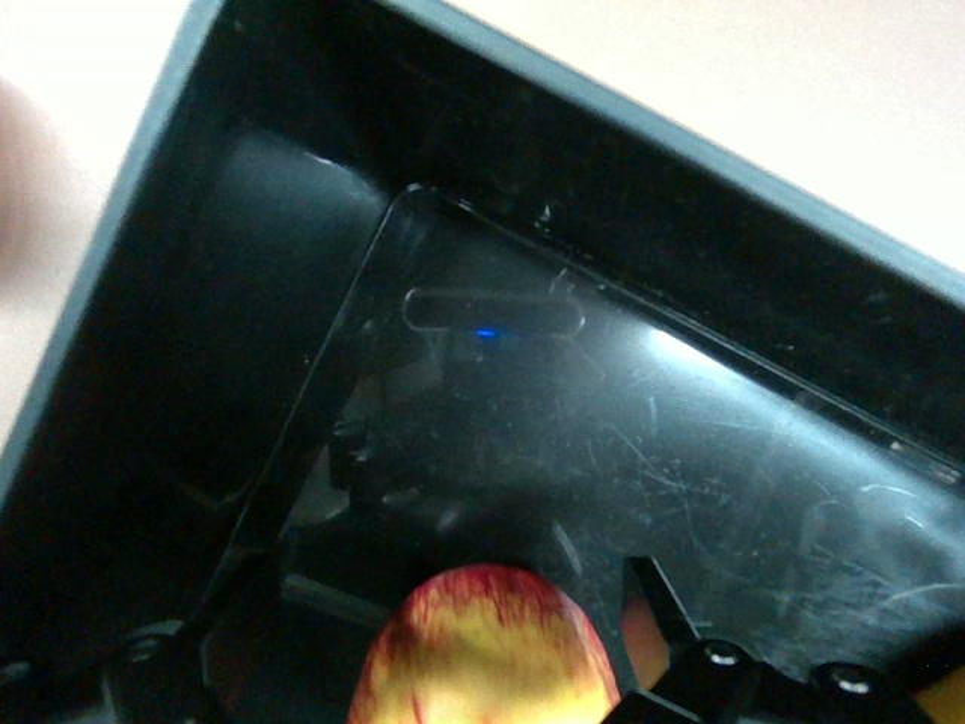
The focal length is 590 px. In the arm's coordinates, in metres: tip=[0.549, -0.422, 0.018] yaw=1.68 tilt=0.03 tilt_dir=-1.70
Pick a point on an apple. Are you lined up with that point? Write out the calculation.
Apple: pixel (487, 644)
Going straight down, the gripper lands at: (450, 589)
Gap right in the image ≈ 0.012 m
Gap up in the image ≈ 0.005 m, ignoring height (the point only appears below the landing spot because of the viewpoint)
Image right, in the arm's axes = (cos(yaw), sin(yaw)) = (cos(1.68), sin(1.68)) = (-0.109, 0.994)
Image up, in the arm's axes = (-sin(yaw), cos(yaw)) = (-0.994, -0.109)
Move = gap right × image right + gap up × image up = 0.012 × (-0.109, 0.994) + 0.005 × (-0.994, -0.109) = (-0.006, 0.011) m
New position = tip + move = (0.549, -0.422) + (-0.006, 0.011) = (0.543, -0.411) m
Distance to move = √((-0.006)² + 0.011²) = 0.013 m
Lined up (within 0.02 m)? 0.013 < 0.02, so yes
